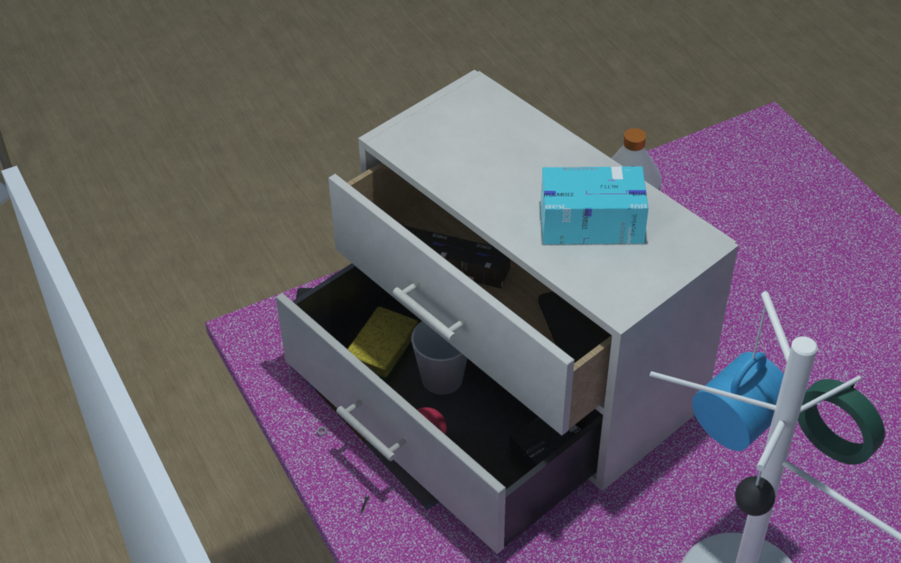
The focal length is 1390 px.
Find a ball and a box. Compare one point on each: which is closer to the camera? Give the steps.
Ball: pixel (754, 496), depth ≈ 148.2 cm
Box: pixel (593, 205), depth ≈ 172.0 cm
Depths: 148.2 < 172.0
Answer: ball
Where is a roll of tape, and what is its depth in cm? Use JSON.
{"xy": [858, 412], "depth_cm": 152.9}
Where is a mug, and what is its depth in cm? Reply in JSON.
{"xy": [735, 414], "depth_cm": 162.4}
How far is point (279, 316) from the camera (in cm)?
196.5
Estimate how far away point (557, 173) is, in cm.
176.0
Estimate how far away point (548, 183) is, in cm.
174.8
